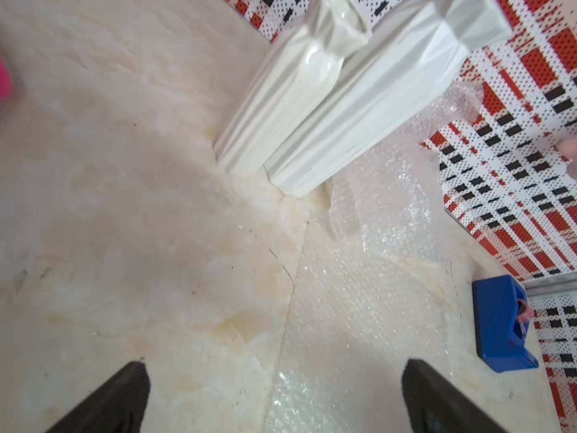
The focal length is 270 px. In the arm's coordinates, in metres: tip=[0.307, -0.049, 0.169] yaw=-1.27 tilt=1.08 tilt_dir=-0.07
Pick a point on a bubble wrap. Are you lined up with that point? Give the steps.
Bubble wrap: at (386, 210)
Where the gripper would land if it went straight down: (164, 378)
Offset right in the picture ≈ 0.232 m
Offset up in the picture ≈ 0.179 m
Picture right, in the arm's axes = (cos(yaw), sin(yaw)) = (cos(-1.27), sin(-1.27)) = (0.296, -0.955)
Picture up, in the arm's axes = (-sin(yaw), cos(yaw)) = (0.955, 0.296)
Move = offset right * picture right + offset up * picture up = 0.232 * (0.296, -0.955) + 0.179 * (0.955, 0.296) = (0.240, -0.169) m
Target = tip + move = (0.307, -0.049) + (0.240, -0.169) = (0.547, -0.218) m
Distance to move = sqrt(0.240^2 + (-0.169)^2) = 0.294 m
Lined up (within 0.02 m)? 0.294 >= 0.02, so no
